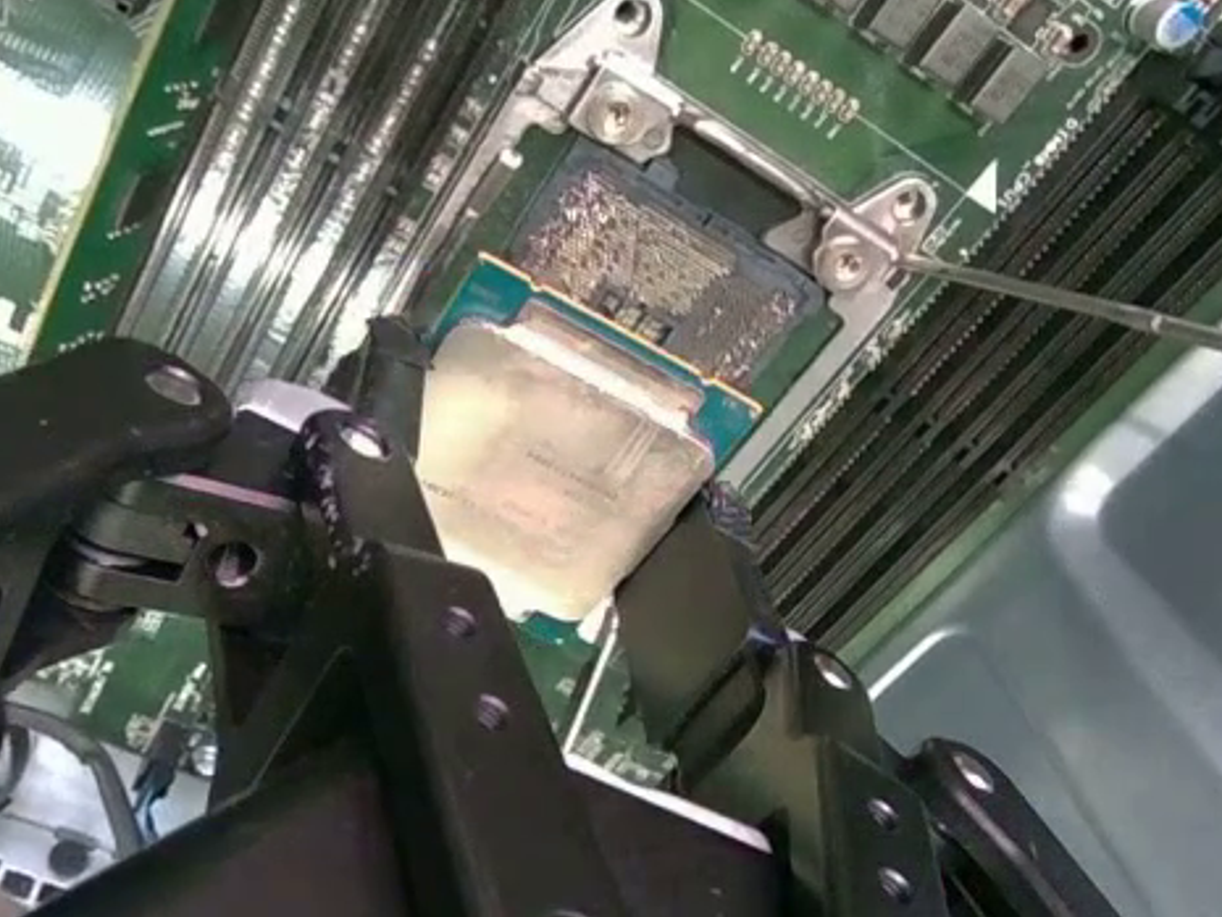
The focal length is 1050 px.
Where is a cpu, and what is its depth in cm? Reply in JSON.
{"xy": [563, 447], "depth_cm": 14.2}
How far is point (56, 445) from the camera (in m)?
0.09
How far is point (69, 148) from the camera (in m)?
0.17
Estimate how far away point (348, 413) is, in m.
0.12
